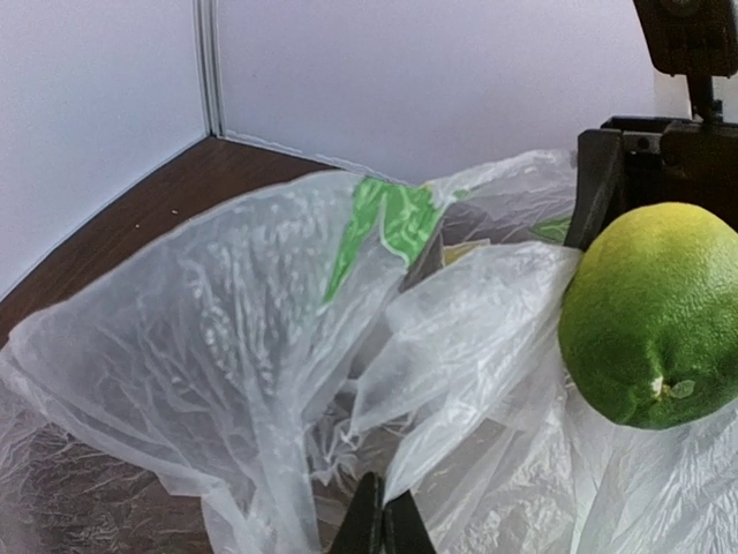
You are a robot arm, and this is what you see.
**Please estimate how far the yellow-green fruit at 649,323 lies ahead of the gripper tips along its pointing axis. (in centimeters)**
0.5 cm

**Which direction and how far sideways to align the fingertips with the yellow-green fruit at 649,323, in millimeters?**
64 mm to the right

